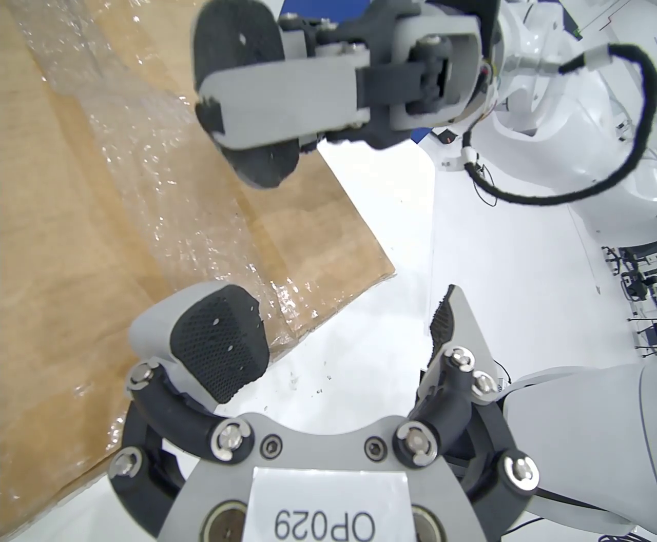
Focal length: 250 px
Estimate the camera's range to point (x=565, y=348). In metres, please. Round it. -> about 2.0 meters
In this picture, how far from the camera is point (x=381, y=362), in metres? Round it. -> about 0.4 meters
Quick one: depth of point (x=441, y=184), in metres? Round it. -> about 2.0 meters
